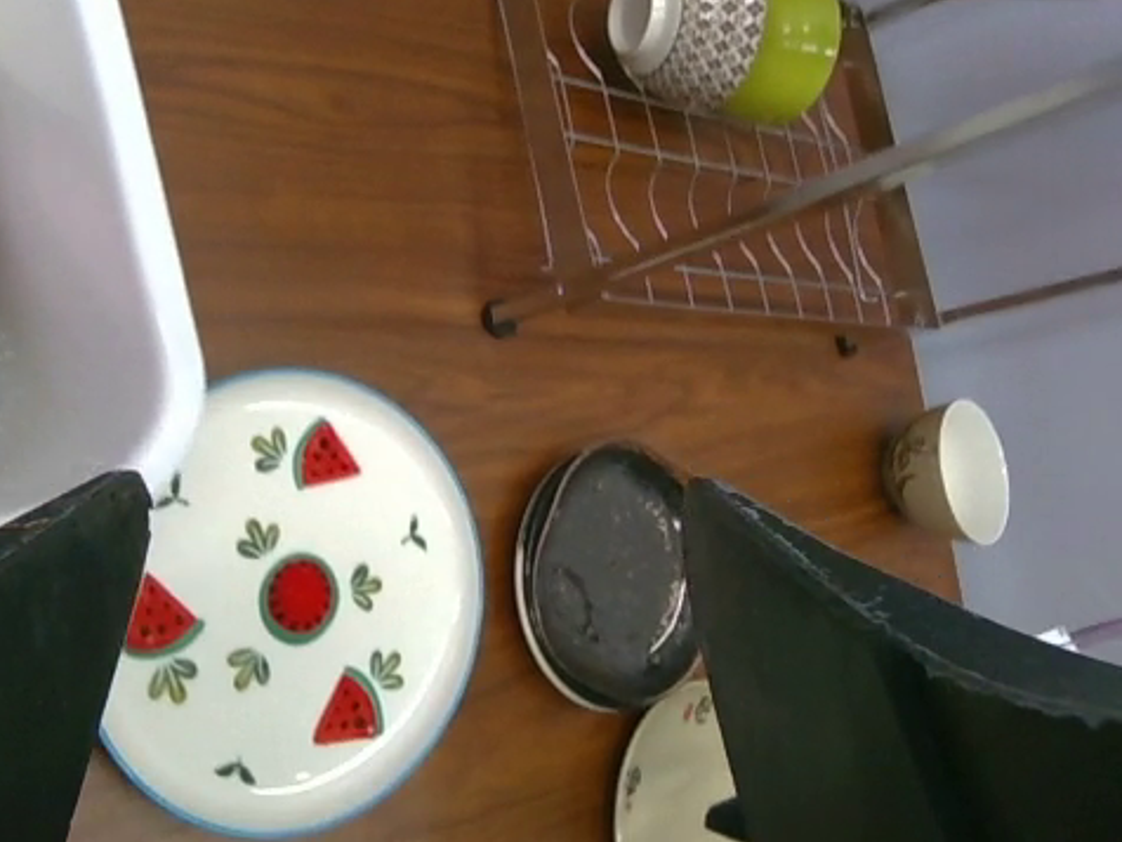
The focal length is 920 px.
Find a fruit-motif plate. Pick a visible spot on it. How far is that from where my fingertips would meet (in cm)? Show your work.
Where the fingertips would meet: at (412, 492), depth ≈ 14.8 cm
Fruit-motif plate: at (302, 628), depth ≈ 43.0 cm
Forward = object depth − fingertip depth = 43.0 − 14.8 = 28.2 cm
Right of the fingertips ≈ -6.7 cm
Down from the fingertips ≈ 11.1 cm
Distance = √(forward² + right² + down²) = √(28.2² + (-6.7)² + 11.1²) = 31.0 cm
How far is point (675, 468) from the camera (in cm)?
58.2
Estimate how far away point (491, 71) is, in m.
0.589
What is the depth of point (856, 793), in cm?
8.5
